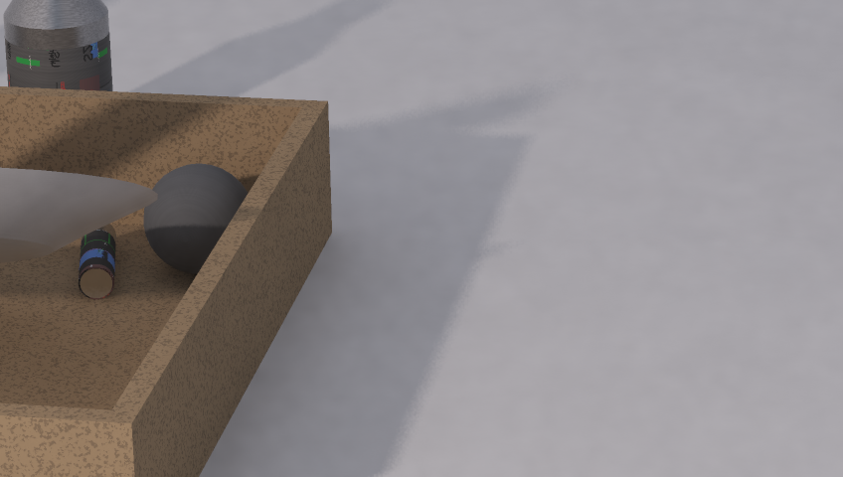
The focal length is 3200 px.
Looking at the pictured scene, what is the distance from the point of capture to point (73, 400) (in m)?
1.520

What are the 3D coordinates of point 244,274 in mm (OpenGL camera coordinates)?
(-84, -17, -1518)

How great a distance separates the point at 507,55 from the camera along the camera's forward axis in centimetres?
198.7

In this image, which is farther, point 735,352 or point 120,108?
point 120,108

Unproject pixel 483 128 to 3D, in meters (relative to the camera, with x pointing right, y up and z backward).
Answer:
(0.036, 0.064, -1.865)

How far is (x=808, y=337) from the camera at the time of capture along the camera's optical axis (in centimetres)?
158.1

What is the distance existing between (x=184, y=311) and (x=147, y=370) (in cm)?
6.4

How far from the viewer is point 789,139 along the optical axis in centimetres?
184.0

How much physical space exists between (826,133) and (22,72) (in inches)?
18.21

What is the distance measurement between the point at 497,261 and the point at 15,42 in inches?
12.42

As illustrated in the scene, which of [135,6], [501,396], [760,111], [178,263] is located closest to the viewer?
[501,396]

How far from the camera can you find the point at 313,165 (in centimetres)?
166.3

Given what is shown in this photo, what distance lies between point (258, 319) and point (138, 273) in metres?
0.130

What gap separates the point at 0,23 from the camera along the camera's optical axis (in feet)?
6.768

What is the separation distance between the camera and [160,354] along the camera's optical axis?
1.392 m

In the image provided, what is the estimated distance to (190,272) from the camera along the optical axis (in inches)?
64.99

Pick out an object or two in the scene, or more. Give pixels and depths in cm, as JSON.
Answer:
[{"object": "battery", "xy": [97, 262], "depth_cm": 163.1}]

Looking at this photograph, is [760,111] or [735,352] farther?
[760,111]
